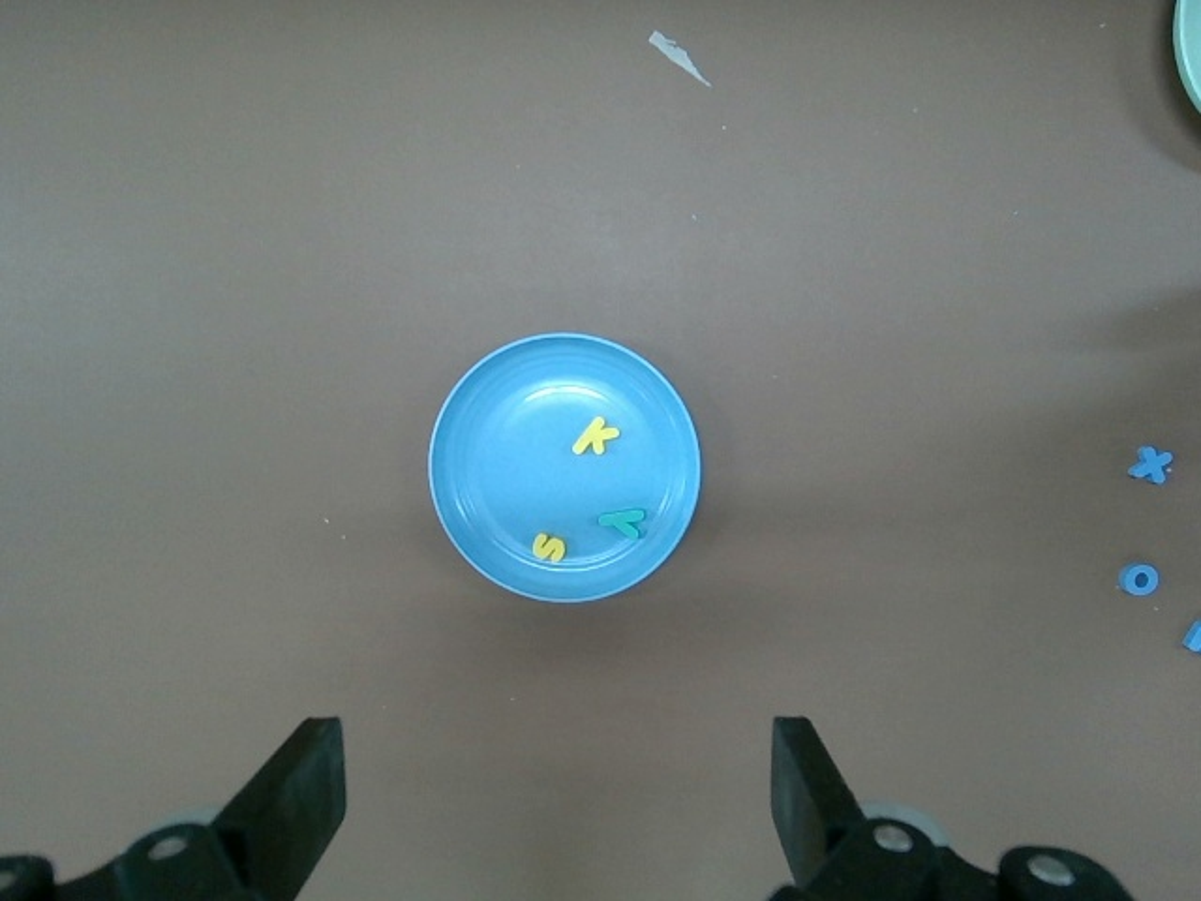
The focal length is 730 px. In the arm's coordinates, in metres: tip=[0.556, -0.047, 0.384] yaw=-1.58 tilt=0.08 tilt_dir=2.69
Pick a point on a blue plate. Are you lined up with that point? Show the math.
Blue plate: at (498, 472)
Where the gripper would land: (610, 458)
Offset right in the picture ≈ -0.085 m
Offset up in the picture ≈ -0.009 m
Picture right, in the arm's axes = (cos(yaw), sin(yaw)) = (cos(-1.58), sin(-1.58)) = (-0.009, -1.000)
Picture up, in the arm's axes = (-sin(yaw), cos(yaw)) = (1.000, -0.009)
Move = offset right · picture right + offset up · picture up = -0.085 · (-0.009, -1.000) + (-0.009) · (1.000, -0.009) = (-0.008, 0.085) m
Target = tip + move = (0.556, -0.047) + (-0.008, 0.085) = (0.548, 0.038) m
Distance to move = √((-0.008)² + 0.085²) = 0.085 m
Lined up (within 0.02 m)? 0.085 ≥ 0.02, so no
